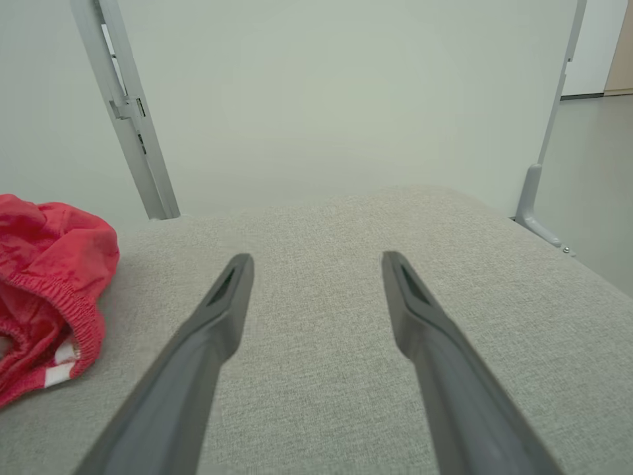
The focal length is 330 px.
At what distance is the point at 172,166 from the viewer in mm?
705

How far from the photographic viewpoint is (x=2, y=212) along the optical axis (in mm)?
206

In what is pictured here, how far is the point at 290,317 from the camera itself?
26.8 centimetres

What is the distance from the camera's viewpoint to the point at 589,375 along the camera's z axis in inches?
8.48

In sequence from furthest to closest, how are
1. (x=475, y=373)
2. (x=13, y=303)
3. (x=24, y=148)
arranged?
1. (x=24, y=148)
2. (x=13, y=303)
3. (x=475, y=373)

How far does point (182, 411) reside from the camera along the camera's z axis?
5.9cm

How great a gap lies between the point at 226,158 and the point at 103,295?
479 mm

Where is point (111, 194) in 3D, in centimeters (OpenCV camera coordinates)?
(-46.2, -9.6, 71.3)

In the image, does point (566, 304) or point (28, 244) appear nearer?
point (28, 244)

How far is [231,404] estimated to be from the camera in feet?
0.677

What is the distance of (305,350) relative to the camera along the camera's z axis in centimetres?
24.0

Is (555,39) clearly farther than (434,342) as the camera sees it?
Yes

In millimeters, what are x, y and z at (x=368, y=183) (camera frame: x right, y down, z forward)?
(130, -134, 820)

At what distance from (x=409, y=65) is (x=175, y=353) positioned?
788 mm

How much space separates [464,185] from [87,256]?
878 millimetres

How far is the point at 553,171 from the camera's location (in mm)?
1813

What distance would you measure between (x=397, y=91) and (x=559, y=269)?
54.7cm

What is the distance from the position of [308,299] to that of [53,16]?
69.4cm

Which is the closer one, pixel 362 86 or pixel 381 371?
pixel 381 371

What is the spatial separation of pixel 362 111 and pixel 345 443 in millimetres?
683

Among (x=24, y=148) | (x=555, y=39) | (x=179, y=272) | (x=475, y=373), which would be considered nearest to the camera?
(x=475, y=373)

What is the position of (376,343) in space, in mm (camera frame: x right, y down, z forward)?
(44, 79, 243)

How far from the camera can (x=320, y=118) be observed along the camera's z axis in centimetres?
72.0
